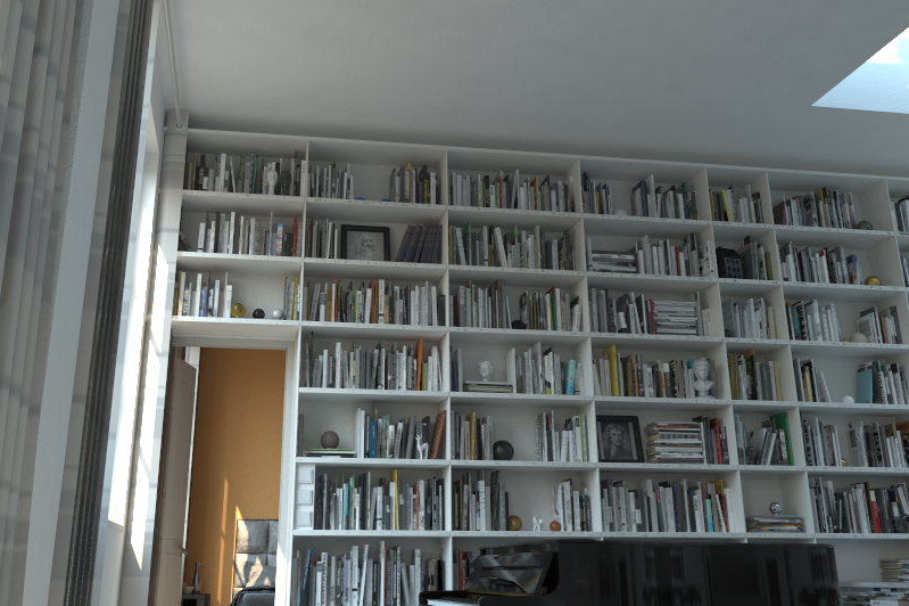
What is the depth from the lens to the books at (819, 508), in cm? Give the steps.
Opposite edges: (814, 477), (824, 532)
Real size parallel to the image plane ≈ 33.0 cm
Size in the image = √((824 − 814)² + (532 − 477)²) = 56 px
Focal length ≈ 1010 px
Depth = focal length × real size / size in the image = 1010 × 33.0 / 56 = 595.2 cm
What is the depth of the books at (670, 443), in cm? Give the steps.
Opposite edges: (647, 443), (702, 443)
Real size parallel to the image plane ≈ 32.7 cm
Size in the image = 702 − 647 = 55 px
Depth = focal length × real size / size in the image = 1010 × 32.7 / 55 = 600.5 cm
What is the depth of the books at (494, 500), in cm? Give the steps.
Opposite edges: (494, 471), (495, 530)
Real size parallel to the image plane ≈ 32.9 cm
Size in the image = √((495 − 494)² + (530 − 471)²) = 59 px
Depth = focal length × real size / size in the image = 1010 × 32.9 / 59 = 563.2 cm
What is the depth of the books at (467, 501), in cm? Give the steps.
Opposite edges: (466, 473), (466, 530)
Real size parallel to the image plane ≈ 31.9 cm
Size in the image = 530 − 473 = 57 px
Depth = focal length × real size / size in the image = 1010 × 31.9 / 57 = 565.2 cm
